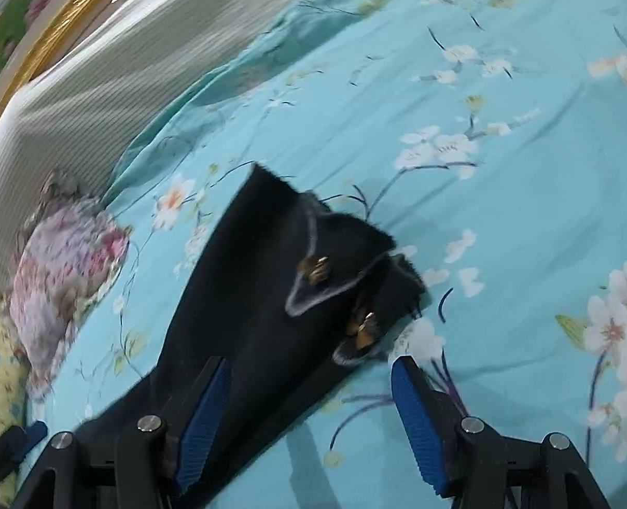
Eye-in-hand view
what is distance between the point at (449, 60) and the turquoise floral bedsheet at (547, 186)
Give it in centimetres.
16.9 centimeters.
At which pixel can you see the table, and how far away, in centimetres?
No table in view.
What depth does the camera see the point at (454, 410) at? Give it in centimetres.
7.7 centimeters.
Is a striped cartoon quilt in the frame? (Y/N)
N.
